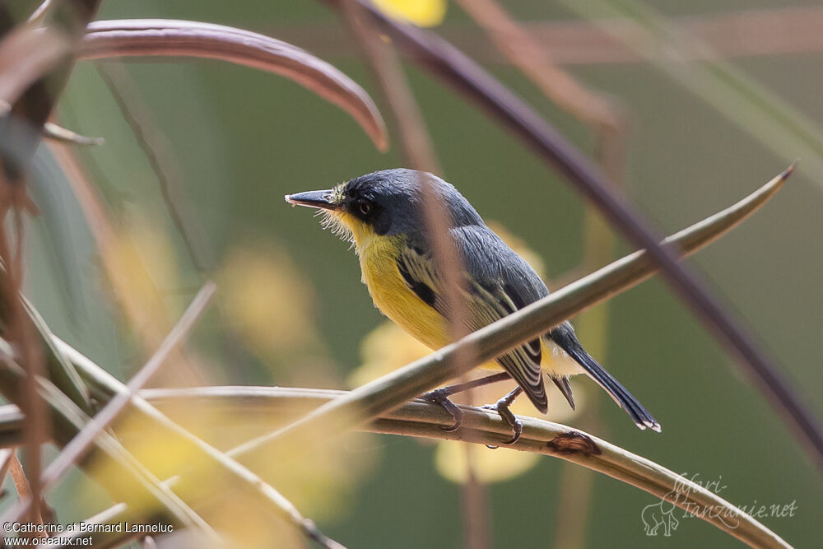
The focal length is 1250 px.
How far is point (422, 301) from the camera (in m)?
0.251
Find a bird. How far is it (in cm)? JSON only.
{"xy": [482, 286], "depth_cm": 24.6}
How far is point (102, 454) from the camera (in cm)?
13.3
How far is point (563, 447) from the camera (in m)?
0.162
